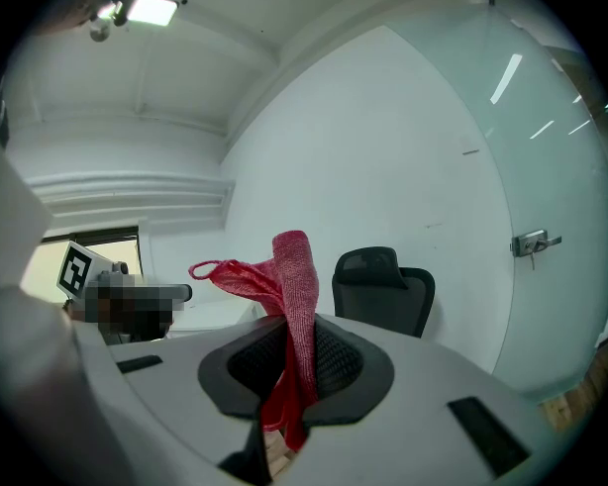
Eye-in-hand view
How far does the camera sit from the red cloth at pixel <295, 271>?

Close to 96 mm.

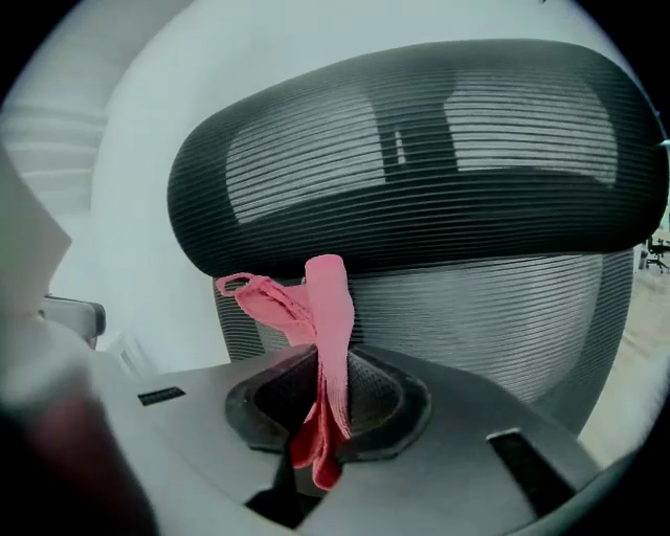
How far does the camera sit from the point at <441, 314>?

Close to 104 mm.

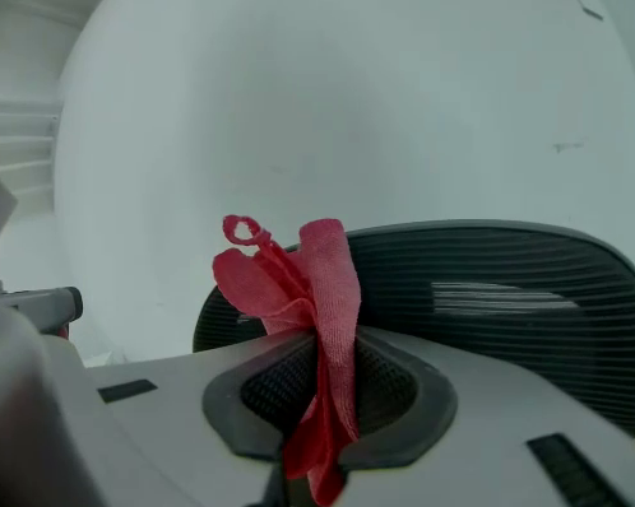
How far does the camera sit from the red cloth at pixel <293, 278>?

Close to 110 mm.

